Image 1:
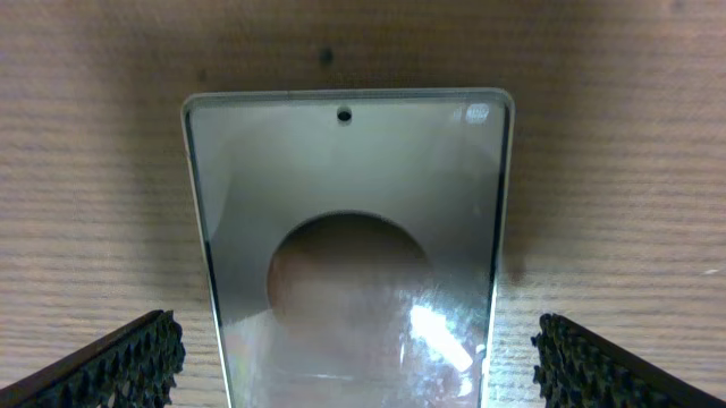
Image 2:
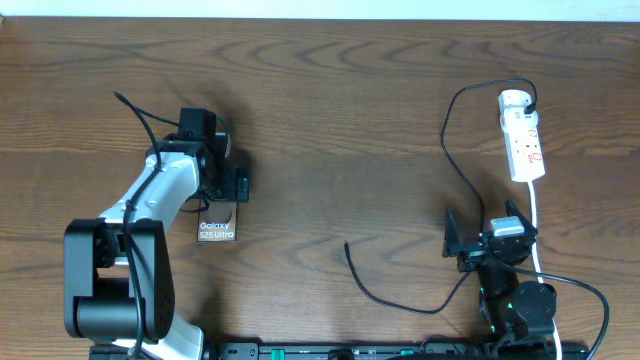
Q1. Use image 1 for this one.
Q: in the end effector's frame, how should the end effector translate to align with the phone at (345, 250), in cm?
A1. 0.4 centimeters left; 1.8 centimeters up

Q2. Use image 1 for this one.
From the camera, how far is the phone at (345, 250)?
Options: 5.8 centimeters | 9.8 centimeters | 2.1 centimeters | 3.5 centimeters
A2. 9.8 centimeters

